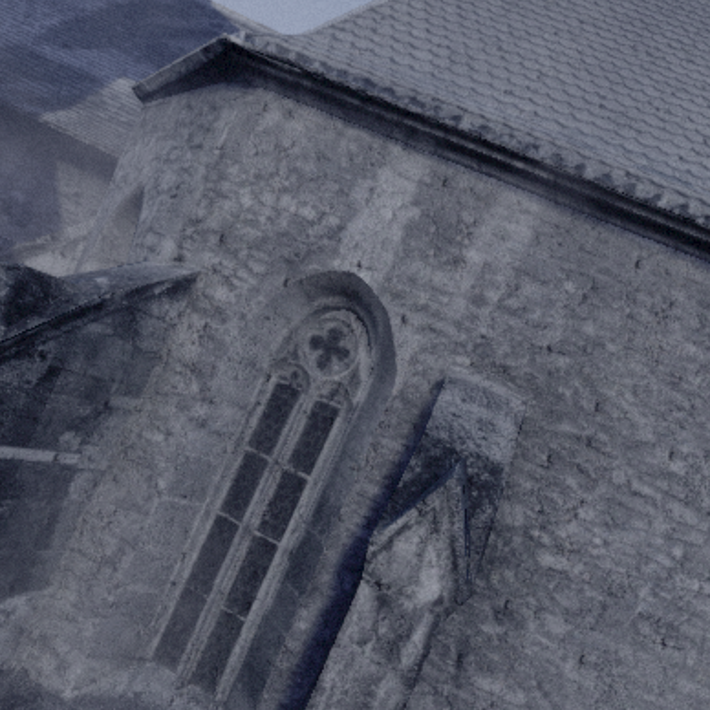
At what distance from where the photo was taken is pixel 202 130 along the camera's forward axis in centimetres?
533

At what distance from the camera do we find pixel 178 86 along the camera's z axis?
20.1 ft

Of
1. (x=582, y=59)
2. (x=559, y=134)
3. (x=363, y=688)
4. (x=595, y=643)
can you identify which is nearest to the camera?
(x=363, y=688)

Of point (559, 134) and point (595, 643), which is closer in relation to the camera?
point (595, 643)

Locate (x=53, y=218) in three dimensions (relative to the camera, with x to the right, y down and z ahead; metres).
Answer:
(-4.65, -2.14, 10.30)

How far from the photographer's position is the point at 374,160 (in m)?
4.78

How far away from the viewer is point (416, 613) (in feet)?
10.4

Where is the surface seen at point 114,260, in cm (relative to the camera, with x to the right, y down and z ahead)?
(-244, -97, 665)

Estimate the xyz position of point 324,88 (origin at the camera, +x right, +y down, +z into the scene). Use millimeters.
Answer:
(-193, -2074, 4759)

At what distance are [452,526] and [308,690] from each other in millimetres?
2215

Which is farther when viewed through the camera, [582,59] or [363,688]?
[582,59]

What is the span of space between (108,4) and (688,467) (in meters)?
13.8

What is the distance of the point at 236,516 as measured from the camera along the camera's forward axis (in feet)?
16.4

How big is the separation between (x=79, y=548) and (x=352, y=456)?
7.46 feet

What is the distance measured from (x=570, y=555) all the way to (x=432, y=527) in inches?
61.0

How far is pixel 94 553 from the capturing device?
4939mm

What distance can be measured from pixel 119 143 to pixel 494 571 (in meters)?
8.81

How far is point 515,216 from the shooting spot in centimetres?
446

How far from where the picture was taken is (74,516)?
16.0ft

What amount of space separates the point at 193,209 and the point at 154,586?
10.1ft

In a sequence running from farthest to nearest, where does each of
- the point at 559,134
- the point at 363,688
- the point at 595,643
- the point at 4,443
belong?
the point at 559,134 → the point at 4,443 → the point at 595,643 → the point at 363,688

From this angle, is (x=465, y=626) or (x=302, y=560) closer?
(x=465, y=626)

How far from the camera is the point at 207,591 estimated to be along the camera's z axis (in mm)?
4982
